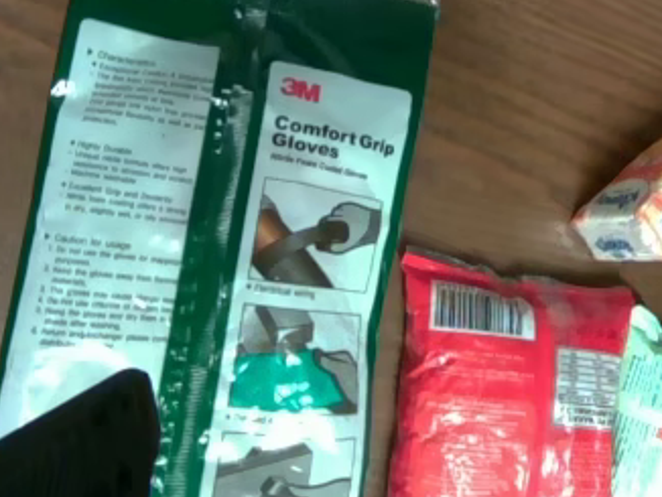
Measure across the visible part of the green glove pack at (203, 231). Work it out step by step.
Real size ≈ 13.4 cm
Edges: (33, 198), (390, 267)
Apparent size = √((390 - 33)² + (267 - 198)²) = 364 px
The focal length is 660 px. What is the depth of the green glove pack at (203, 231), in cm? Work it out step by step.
Depth = focal length × real size / apparent size = 660 × 13.4 / 364 = 24.3 cm
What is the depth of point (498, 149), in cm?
30.8
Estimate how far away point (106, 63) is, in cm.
24.0
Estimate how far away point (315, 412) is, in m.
0.252
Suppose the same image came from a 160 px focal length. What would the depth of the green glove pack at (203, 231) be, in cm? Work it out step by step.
Depth = focal length × real size / apparent size = 160 × 13.4 / 364 = 5.9 cm
